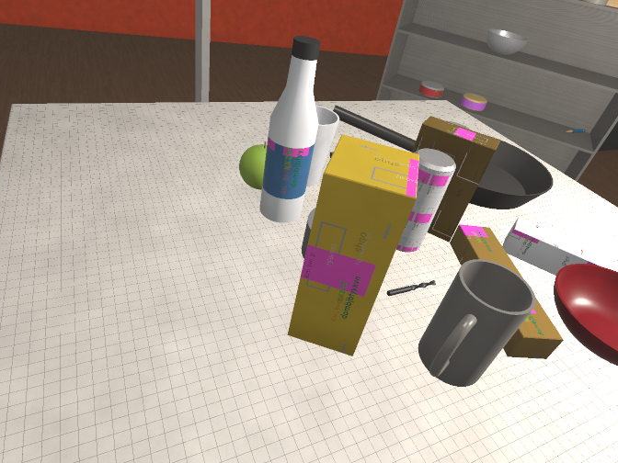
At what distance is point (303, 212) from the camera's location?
23.23 inches

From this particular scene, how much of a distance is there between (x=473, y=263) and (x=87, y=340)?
0.37 metres

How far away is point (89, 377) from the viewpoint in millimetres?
347

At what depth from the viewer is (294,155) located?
19.63 inches

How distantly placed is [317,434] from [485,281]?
0.21 metres

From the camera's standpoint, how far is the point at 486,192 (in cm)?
65.4

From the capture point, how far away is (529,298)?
1.194 feet

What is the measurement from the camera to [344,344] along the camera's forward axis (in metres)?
0.40

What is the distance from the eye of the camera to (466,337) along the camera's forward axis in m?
0.37

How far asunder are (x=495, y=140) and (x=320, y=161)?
241 mm

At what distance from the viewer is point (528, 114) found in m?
1.51

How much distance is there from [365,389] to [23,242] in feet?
1.33

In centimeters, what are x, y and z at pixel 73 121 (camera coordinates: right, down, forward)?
(-40.0, -18.6, 68.3)

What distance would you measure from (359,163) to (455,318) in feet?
0.55

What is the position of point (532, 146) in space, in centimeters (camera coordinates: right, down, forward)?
(85.2, -32.4, 156.2)

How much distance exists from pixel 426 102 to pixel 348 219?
0.87 meters

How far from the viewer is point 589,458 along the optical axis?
0.37 metres

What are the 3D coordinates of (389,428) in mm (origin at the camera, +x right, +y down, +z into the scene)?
(71, 173, 358)
